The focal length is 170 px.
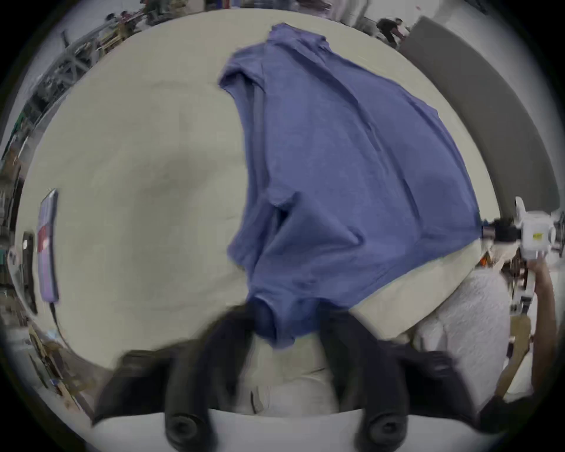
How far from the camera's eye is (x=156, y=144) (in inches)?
5.21

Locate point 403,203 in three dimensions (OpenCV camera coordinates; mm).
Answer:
(152, -29, 175)

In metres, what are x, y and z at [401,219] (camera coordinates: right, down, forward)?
(0.149, -0.009, 0.176)

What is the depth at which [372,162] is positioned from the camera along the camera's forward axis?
17.3 cm

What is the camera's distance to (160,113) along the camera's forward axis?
0.442 ft

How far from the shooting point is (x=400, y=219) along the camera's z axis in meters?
0.176

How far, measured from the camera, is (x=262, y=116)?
0.142 m

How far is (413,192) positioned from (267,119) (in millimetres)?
203

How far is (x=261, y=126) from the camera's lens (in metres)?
0.143

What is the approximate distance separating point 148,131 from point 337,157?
0.217 metres

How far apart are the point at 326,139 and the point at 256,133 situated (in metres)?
0.078

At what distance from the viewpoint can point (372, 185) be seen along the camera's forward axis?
0.172 meters

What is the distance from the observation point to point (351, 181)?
0.551ft

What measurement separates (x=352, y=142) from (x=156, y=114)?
9.45 inches

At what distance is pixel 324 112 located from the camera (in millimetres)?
168

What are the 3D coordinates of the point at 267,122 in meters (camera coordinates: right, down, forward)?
(-0.014, -0.101, 0.143)

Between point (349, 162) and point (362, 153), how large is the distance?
1.00 inches
